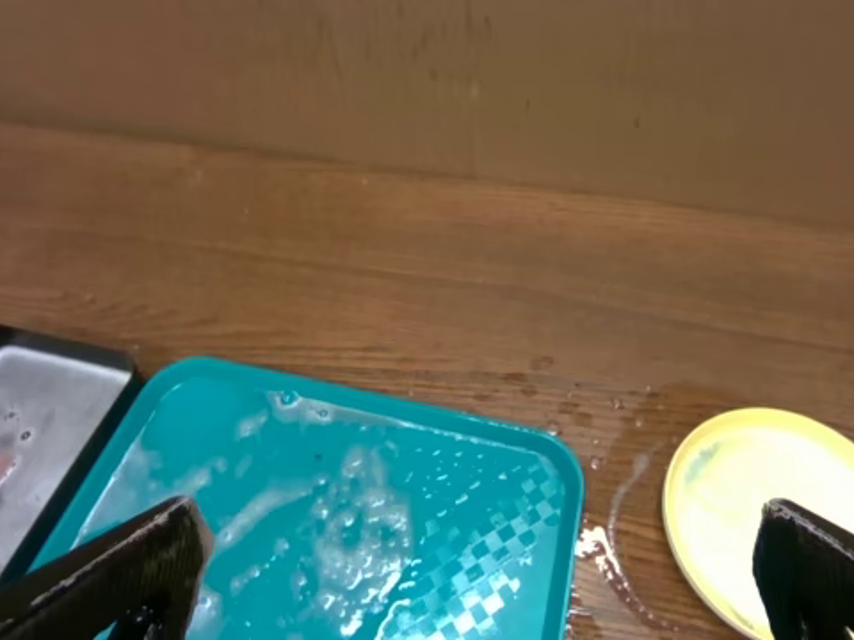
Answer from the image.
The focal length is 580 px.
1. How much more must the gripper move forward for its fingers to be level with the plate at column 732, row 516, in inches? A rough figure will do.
11
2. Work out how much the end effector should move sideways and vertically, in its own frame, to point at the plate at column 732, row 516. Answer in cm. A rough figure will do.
right by 20; down by 27
